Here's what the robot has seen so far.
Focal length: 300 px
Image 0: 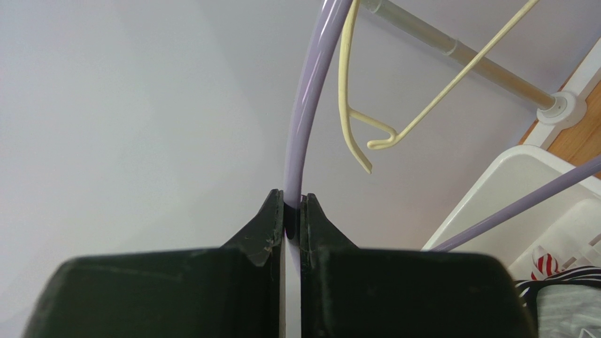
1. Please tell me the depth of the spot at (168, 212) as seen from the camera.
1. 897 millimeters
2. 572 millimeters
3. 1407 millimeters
2.
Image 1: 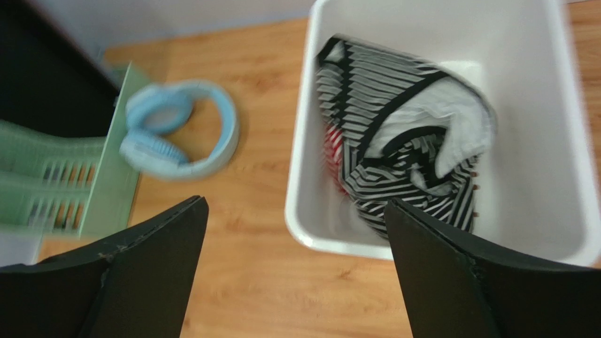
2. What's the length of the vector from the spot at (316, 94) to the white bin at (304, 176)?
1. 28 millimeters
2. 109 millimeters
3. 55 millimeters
2.
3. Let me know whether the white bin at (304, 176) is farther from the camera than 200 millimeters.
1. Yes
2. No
1.
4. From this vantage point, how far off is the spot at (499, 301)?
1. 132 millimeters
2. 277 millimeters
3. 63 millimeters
3.
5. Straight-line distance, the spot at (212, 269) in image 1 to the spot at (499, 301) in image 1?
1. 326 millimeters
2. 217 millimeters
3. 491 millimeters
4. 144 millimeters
3.
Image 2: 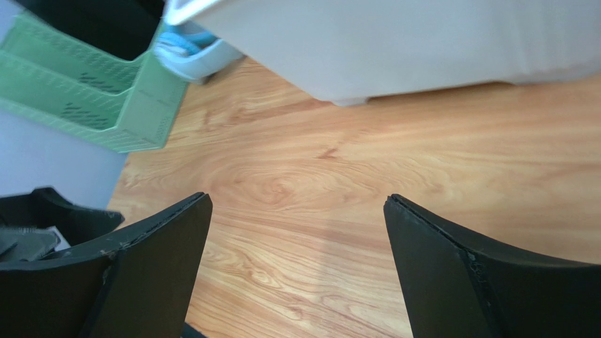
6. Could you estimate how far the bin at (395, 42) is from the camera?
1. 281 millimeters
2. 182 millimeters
2.
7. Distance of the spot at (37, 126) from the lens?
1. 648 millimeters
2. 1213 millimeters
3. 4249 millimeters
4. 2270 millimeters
1.
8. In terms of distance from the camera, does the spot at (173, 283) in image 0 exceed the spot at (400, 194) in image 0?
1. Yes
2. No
2.
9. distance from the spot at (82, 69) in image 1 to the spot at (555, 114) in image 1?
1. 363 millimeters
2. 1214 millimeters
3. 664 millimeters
3.
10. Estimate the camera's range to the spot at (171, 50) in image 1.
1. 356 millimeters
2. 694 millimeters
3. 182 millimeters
2.
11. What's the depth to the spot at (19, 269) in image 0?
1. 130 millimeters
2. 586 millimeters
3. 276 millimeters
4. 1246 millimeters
2.
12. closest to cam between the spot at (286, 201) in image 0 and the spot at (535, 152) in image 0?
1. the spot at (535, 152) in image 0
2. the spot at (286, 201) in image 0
2.
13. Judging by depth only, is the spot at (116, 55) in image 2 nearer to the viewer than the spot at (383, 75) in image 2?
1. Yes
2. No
2.
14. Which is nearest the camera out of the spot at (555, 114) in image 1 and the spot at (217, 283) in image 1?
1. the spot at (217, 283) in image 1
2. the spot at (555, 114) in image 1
2.
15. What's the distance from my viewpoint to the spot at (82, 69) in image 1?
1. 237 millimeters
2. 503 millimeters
2.
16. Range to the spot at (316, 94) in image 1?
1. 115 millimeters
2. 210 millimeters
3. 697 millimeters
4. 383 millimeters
4.
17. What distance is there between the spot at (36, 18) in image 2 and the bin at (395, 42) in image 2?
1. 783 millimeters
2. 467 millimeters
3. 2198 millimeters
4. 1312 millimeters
1.
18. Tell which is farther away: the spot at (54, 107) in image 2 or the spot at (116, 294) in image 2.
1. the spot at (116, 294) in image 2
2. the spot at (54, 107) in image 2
2.
